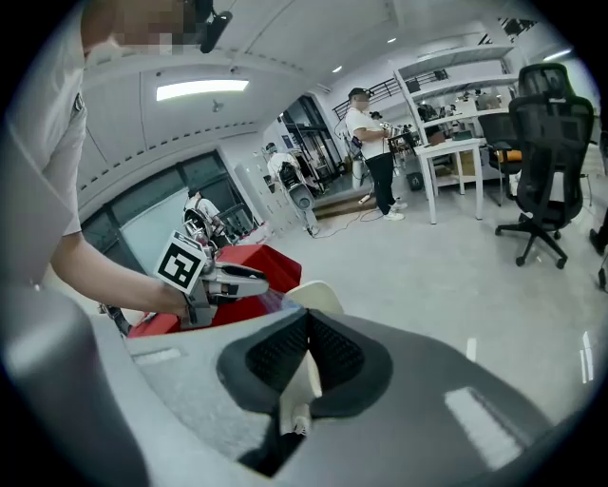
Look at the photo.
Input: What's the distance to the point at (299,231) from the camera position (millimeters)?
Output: Approximately 2961 mm.
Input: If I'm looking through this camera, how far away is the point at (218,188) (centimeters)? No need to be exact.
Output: Around 286 cm.
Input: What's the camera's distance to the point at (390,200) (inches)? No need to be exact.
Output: Roughly 69 in from the viewpoint.
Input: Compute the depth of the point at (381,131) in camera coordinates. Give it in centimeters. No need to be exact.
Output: 121 cm or so.
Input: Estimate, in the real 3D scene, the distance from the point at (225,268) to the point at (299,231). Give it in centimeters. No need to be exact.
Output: I get 271 cm.
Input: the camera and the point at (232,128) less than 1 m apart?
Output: no
